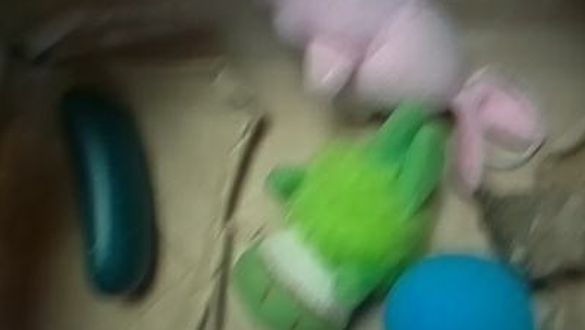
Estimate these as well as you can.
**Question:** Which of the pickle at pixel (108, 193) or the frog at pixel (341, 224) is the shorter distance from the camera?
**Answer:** It looks like the frog is nearer.

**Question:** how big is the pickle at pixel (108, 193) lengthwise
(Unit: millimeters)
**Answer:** Maybe 73 mm.

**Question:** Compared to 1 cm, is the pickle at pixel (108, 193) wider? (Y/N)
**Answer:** Y

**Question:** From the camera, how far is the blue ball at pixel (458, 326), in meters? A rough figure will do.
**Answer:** Around 0.12 m.

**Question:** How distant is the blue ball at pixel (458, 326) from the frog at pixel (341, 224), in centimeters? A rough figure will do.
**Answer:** I get 4 cm.

